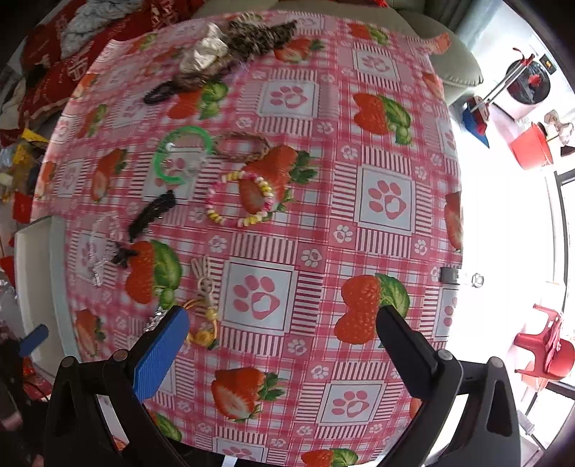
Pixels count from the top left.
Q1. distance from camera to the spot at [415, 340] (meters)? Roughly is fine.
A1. 0.07 meters.

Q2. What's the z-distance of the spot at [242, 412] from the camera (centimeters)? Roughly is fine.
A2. 21 centimeters.

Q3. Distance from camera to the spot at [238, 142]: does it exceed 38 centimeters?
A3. No.

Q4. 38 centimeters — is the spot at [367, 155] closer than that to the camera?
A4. Yes.

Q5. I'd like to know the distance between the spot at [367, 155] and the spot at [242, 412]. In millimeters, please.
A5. 341 millimeters.

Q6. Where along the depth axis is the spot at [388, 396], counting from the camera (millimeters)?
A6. 205 millimeters.

